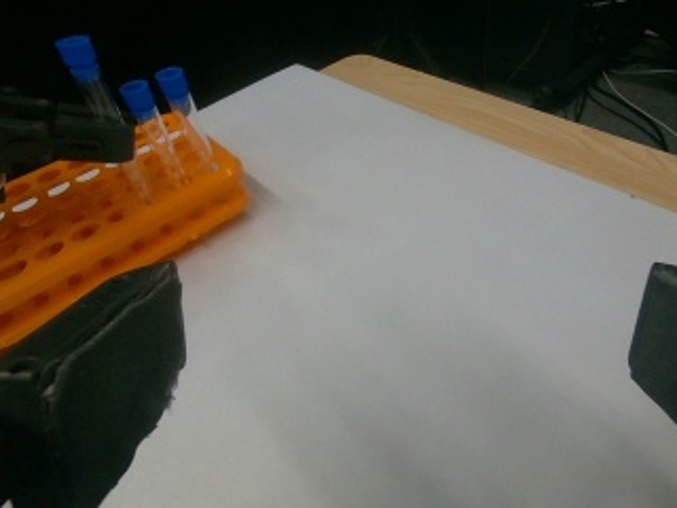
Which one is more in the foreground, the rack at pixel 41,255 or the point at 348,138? The rack at pixel 41,255
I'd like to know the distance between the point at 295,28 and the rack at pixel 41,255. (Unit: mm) 1184 millimeters
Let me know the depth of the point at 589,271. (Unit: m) 0.274 meters
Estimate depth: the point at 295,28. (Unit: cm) 129.2 centimeters
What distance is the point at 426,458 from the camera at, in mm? 215 millimeters
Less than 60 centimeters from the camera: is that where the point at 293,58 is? No
